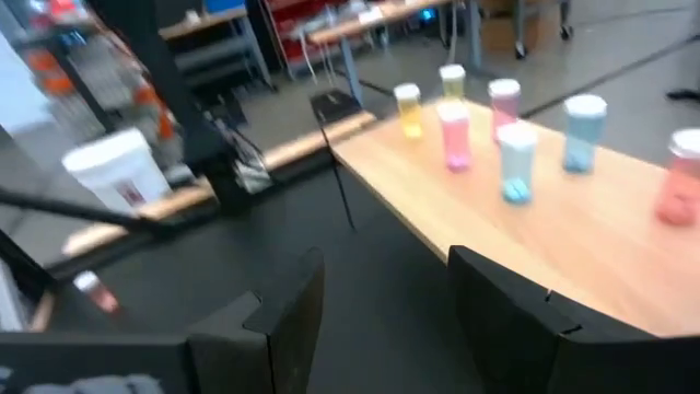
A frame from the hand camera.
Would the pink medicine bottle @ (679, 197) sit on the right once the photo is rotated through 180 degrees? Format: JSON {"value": "no"}
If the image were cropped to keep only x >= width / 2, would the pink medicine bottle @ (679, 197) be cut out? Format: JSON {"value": "no"}
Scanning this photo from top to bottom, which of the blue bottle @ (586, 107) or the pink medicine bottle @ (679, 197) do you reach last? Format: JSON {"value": "the pink medicine bottle"}
